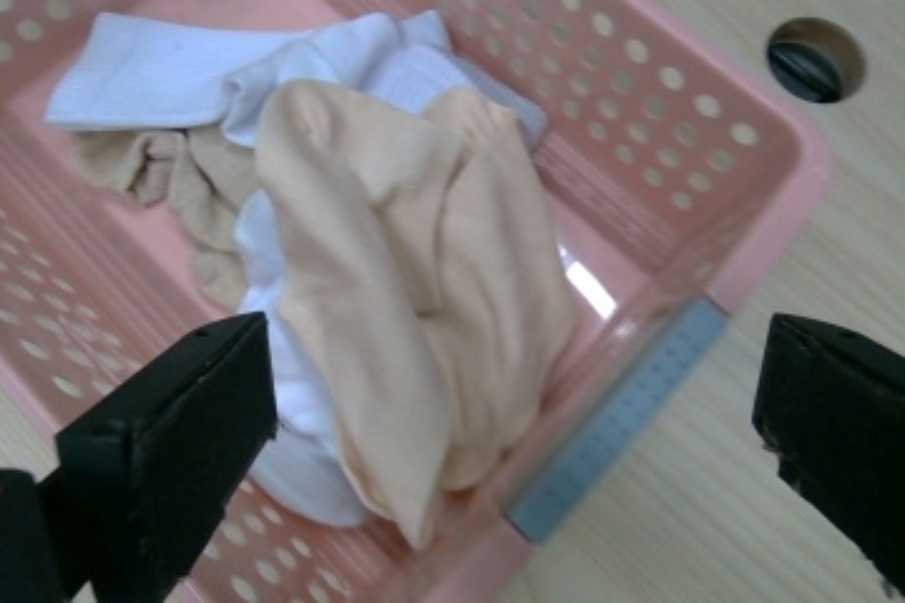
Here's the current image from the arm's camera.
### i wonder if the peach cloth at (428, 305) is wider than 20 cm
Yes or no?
No.

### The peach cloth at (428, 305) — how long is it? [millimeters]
141 mm.

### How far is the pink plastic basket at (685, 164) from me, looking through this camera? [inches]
8.0 in.

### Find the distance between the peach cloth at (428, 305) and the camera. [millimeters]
198 mm.

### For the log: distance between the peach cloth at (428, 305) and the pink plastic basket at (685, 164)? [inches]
4.3 in.

